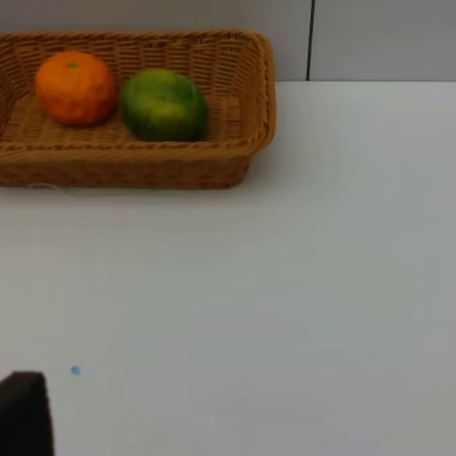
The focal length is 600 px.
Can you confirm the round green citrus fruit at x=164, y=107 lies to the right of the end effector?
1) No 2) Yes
1
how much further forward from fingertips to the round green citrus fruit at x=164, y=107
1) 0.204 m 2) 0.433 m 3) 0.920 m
2
